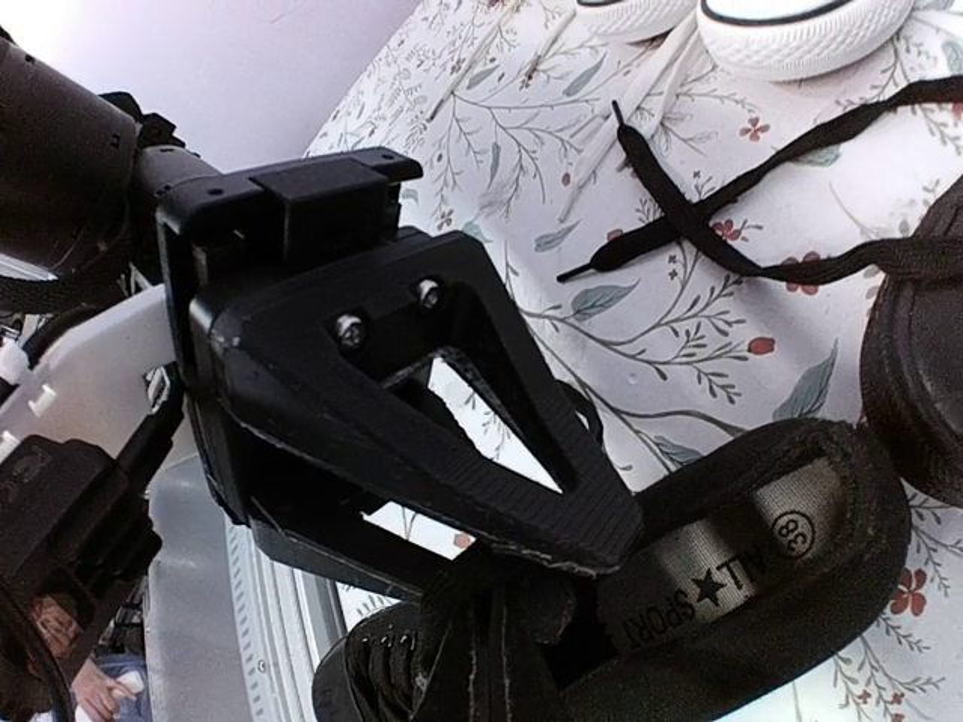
Would a person facing the camera need to reach to their left to get the flowered table cover at (689, 354)?
=> yes
For the shoe at (760, 38) to switch to the other side of the gripper, must it move left or right in the camera's view?
=> left
If the gripper moved sideways into the shoe at (760, 38), which side of the gripper, left or right, would lead into the contact, as the camera sees it?
=> right
